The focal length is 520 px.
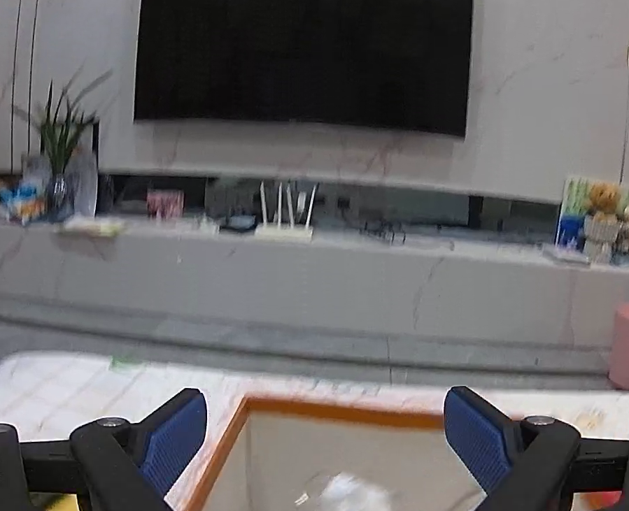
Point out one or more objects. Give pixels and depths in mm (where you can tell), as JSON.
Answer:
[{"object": "crinkled clear plastic bag", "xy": [348, 509]}, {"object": "orange-rimmed white cardboard box", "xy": [253, 446], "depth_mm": 342}]

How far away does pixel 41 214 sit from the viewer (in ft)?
5.984

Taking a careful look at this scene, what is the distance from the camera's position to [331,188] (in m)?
1.889

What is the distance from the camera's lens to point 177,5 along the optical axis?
1.663 m

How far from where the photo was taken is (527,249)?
176.1cm

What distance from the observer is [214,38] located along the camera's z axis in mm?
1686

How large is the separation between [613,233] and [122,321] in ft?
5.848

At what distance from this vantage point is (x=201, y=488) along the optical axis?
0.799 feet

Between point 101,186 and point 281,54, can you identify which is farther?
point 101,186

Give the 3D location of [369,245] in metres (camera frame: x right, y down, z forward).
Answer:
(0.177, -0.035, 1.695)

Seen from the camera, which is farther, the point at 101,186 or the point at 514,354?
the point at 101,186

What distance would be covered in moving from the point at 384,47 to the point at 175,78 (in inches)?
28.92

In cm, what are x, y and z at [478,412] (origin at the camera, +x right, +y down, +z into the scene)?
(3.9, 3.7, 11.5)

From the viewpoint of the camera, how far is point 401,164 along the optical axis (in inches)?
72.15

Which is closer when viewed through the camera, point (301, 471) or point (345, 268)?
point (301, 471)

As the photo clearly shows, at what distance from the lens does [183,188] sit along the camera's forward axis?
1951mm

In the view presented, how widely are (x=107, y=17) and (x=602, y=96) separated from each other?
6.306ft

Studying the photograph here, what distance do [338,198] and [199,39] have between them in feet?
2.520
